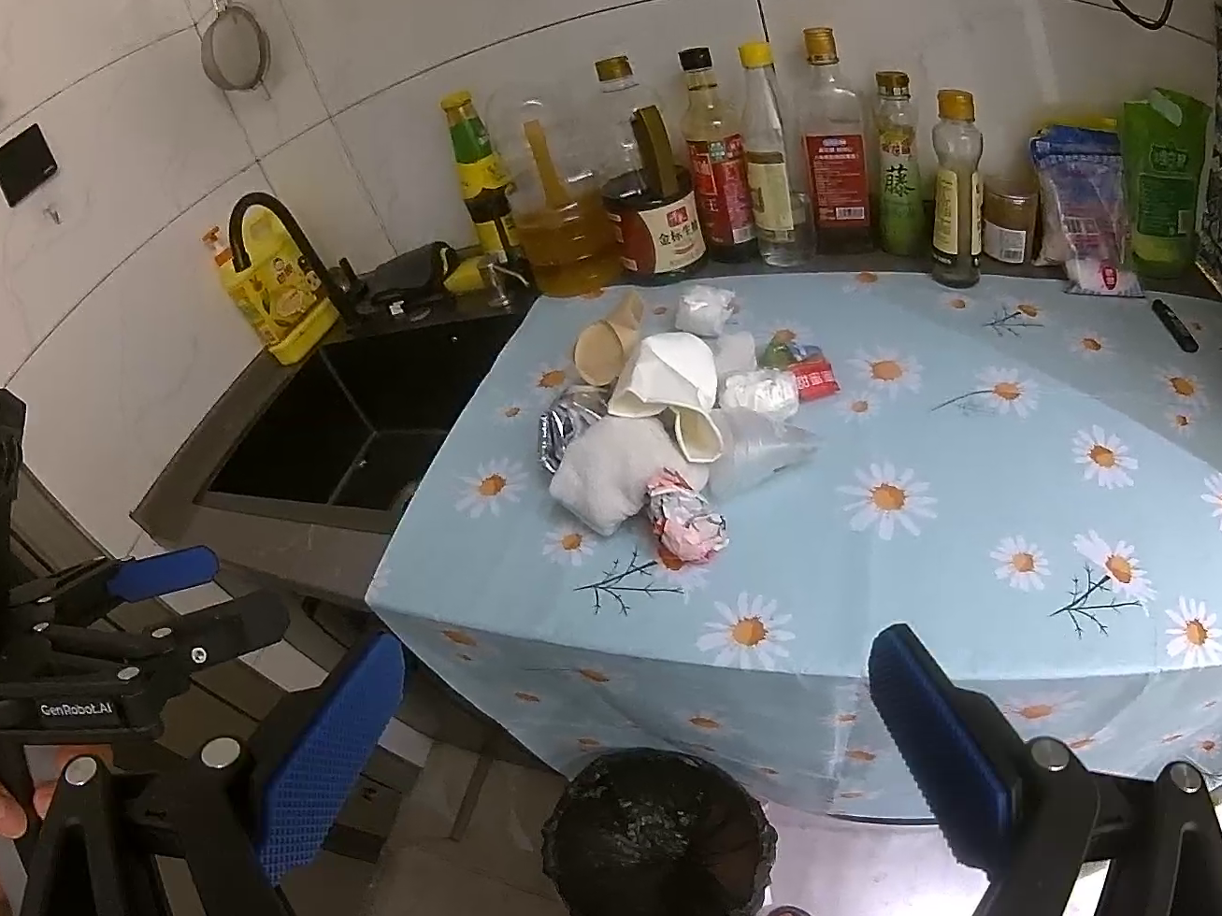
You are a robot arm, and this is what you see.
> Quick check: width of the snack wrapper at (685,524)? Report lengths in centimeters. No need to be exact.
Around 4 centimeters.
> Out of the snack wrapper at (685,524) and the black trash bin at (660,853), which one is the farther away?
The black trash bin.
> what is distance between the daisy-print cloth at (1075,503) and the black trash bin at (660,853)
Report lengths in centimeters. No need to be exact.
Around 63 centimeters.
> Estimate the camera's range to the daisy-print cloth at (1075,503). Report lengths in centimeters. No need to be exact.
Around 31 centimeters.
